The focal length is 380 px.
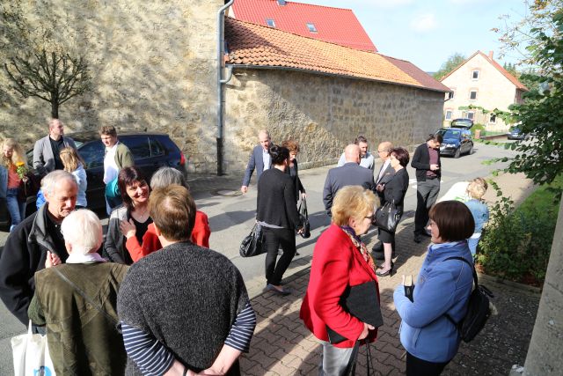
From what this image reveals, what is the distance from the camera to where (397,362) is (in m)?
3.36

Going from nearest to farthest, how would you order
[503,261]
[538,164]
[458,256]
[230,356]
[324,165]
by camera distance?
[230,356] → [458,256] → [538,164] → [503,261] → [324,165]

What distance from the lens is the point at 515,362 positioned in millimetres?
3359

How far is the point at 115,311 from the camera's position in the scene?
6.58 ft

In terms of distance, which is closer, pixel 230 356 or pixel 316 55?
pixel 230 356

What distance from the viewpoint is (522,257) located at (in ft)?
16.2

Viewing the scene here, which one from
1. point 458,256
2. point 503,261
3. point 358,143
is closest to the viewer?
point 458,256

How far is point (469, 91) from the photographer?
4556cm

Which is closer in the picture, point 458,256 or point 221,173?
point 458,256

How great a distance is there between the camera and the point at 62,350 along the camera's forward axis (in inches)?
77.6

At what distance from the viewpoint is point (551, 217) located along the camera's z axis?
564 centimetres

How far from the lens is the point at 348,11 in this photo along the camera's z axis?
35.4 meters

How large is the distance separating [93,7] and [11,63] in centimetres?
255

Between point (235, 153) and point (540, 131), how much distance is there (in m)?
9.82

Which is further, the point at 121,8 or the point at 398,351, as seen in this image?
the point at 121,8

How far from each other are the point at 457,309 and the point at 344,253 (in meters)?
0.75

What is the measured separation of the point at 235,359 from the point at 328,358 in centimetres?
92

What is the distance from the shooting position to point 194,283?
5.32 ft

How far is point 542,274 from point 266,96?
9792mm

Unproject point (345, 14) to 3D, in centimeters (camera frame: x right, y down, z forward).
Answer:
(587, -1594, 3494)

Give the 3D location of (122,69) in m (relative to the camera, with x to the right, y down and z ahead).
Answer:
(-4.57, -3.42, 10.93)

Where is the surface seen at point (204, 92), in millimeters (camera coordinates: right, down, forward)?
(-2420, -3014, 11938)

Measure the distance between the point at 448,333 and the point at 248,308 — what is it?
50.5 inches
